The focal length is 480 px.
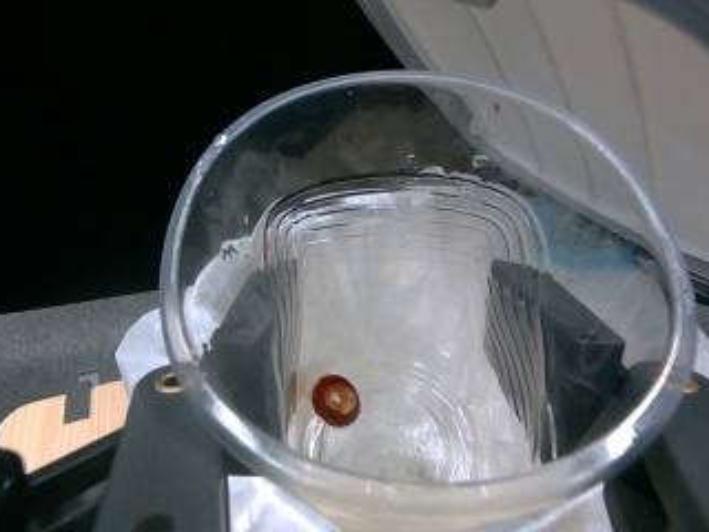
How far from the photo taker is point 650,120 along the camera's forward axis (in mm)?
172

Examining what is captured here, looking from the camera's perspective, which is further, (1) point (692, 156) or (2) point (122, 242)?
(2) point (122, 242)

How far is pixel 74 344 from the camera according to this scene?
1310 millimetres

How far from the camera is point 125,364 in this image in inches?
8.56

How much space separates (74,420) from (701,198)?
49.1cm

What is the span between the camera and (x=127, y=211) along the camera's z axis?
106.9cm

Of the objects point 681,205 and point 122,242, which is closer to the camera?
point 681,205

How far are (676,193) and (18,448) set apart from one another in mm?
508

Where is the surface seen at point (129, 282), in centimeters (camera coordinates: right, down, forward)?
(-58.0, 4.3, 123.3)

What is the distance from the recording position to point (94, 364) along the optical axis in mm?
1257

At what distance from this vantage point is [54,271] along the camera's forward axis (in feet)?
3.71

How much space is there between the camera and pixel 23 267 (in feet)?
3.58

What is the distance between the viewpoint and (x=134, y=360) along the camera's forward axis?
215 millimetres

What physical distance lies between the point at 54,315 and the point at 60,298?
0.784 feet

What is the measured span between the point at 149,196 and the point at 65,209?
0.566ft

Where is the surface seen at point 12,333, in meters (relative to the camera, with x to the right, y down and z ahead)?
(-0.965, 0.191, 1.340)

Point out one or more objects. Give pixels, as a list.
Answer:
- clear glass cup (426,300)
